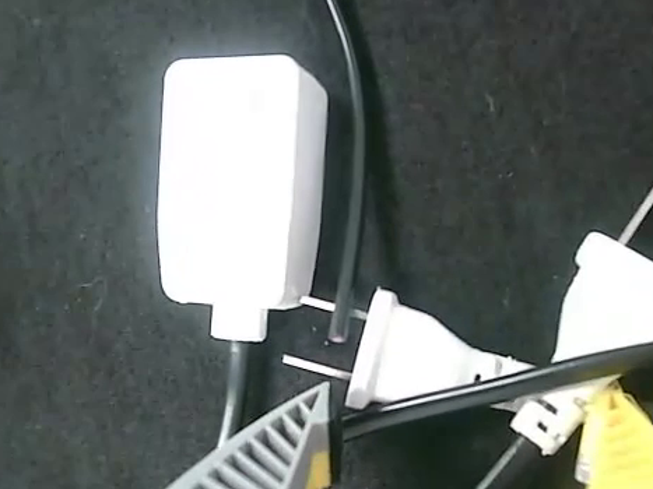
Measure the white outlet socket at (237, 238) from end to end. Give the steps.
Real size ≈ 5.7 cm
Edge pixels: (233, 339), (247, 56)
Size in pixels = √((247 - 233)² + (339 - 56)²) = 283 px
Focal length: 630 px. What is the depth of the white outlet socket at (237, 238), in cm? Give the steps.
Depth = focal length × real size / size in pixels = 630 × 5.7 / 283 = 12.7 cm
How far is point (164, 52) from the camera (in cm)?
15.3
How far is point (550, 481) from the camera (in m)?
0.127
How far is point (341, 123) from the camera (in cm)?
14.1
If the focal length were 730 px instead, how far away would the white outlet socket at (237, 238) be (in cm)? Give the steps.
Depth = focal length × real size / size in pixels = 730 × 5.7 / 283 = 14.7 cm
